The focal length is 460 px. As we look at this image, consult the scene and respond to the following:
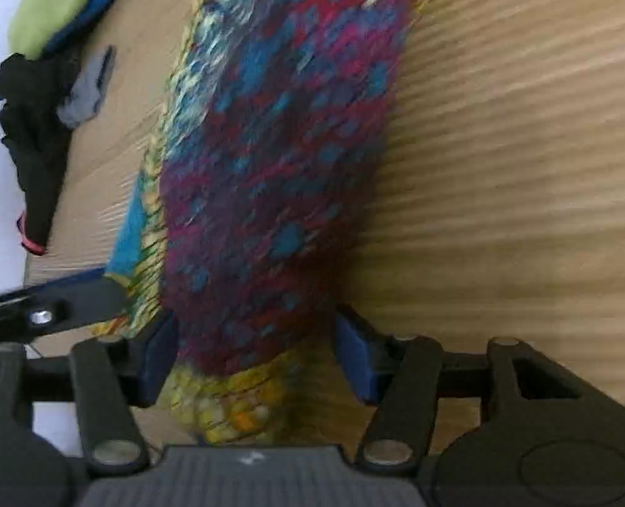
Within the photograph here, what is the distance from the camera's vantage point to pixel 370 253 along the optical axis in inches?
6.78

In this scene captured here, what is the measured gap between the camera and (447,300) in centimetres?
14.3

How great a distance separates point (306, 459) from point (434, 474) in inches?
0.71

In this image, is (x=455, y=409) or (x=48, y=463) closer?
(x=48, y=463)

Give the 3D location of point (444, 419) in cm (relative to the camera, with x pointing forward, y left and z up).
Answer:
(12.6, -4.0, -4.8)

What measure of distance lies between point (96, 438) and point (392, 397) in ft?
0.164

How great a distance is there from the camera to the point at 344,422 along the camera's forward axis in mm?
161

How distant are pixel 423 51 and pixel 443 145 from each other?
44 mm

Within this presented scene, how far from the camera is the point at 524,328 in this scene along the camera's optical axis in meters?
0.121

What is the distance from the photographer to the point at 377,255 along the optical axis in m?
0.169

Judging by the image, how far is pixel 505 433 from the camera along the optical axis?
0.206 feet

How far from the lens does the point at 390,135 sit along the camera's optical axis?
174 millimetres

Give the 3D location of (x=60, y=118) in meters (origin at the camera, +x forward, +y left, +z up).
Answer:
(0.579, 0.361, 0.199)

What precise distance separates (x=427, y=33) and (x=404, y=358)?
0.438 ft

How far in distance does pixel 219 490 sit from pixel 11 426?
3.5cm

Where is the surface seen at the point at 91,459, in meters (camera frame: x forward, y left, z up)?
(0.056, 0.031, -0.030)

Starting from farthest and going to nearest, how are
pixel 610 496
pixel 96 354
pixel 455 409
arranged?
pixel 455 409 → pixel 96 354 → pixel 610 496

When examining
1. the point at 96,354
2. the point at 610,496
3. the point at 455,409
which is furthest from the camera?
the point at 455,409

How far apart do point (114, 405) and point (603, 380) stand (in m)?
0.113

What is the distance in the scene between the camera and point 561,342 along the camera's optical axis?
0.365ft

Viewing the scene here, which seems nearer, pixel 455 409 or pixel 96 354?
pixel 96 354

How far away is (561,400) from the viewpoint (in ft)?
0.226

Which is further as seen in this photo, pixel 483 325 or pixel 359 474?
pixel 483 325
